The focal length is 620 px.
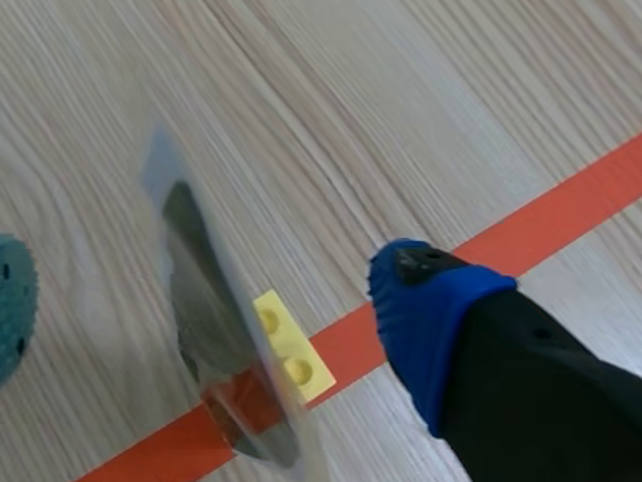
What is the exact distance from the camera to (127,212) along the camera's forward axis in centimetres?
21.8

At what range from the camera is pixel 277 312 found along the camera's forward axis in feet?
0.695

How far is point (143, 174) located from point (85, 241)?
33 mm

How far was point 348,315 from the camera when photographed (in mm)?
214

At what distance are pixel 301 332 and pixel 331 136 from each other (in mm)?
76

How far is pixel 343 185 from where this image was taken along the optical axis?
0.752 feet

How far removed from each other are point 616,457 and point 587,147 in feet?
0.627

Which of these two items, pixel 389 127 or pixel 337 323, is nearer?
pixel 337 323

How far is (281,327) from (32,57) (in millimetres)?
146

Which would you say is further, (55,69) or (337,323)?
(55,69)

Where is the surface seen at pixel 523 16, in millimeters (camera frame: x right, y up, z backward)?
(83, 93, -261)

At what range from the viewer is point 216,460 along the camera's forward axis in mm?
195

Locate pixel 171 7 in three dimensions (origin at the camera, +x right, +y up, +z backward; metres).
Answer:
(-0.061, 0.096, -0.247)

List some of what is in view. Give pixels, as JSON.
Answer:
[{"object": "leaf card", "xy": [216, 345]}]

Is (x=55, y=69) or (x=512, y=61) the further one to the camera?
(x=512, y=61)

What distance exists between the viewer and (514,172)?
237 mm

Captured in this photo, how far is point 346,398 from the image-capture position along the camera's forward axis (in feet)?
0.674

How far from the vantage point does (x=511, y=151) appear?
0.789 feet
